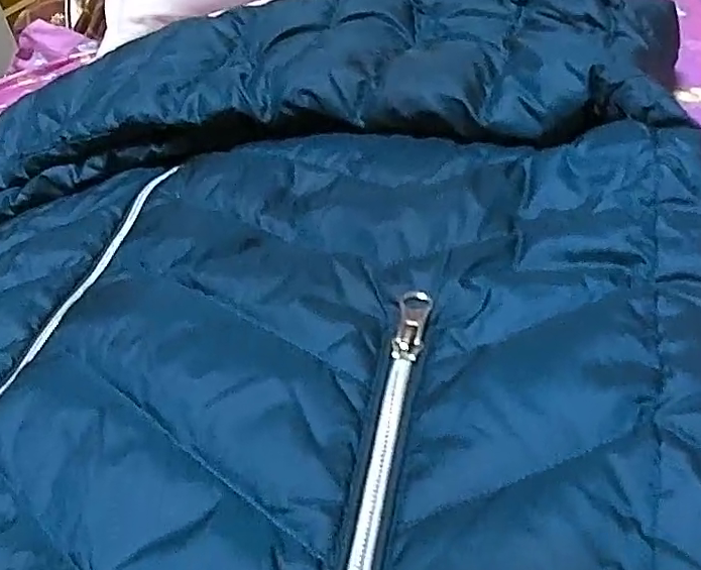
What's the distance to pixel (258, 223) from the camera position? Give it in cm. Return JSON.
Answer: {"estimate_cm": 26.4}
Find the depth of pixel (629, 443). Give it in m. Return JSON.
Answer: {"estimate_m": 0.143}
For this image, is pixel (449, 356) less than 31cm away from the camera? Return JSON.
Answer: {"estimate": true}
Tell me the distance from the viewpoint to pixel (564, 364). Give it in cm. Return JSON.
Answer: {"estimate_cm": 16.7}
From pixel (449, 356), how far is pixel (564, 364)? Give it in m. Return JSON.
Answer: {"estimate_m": 0.036}
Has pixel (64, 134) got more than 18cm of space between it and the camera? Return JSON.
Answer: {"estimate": true}
